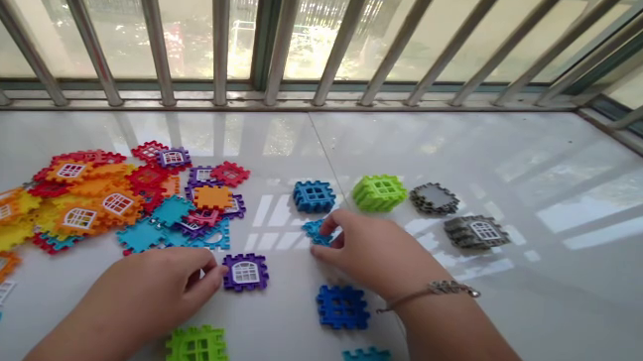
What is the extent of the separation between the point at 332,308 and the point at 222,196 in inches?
8.60

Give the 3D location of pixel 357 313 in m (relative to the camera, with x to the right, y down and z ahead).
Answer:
(0.034, 0.190, 0.361)

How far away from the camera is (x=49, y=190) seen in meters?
0.330

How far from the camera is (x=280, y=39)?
0.476 meters

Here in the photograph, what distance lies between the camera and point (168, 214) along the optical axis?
37.2 centimetres

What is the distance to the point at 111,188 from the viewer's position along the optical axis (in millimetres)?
350

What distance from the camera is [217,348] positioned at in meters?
0.286

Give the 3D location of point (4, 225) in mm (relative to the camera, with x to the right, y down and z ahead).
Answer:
(-374, 73, 288)

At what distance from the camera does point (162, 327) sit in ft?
0.775

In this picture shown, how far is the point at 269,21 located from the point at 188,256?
0.503 metres

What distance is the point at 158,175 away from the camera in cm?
41.8

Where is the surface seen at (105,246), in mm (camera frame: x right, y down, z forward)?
(-260, 109, 326)

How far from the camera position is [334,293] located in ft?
1.205

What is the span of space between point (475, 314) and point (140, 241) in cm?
34.1

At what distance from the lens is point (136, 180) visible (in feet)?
1.292
